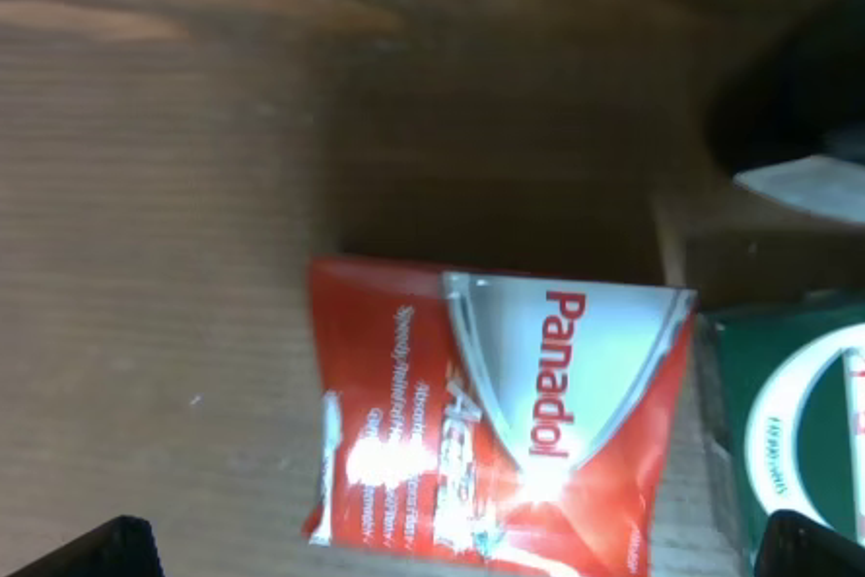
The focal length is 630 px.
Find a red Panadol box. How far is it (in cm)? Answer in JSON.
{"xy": [500, 377], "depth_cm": 13.8}
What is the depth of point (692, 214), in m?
0.157
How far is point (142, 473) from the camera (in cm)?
19.1
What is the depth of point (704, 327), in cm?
15.7
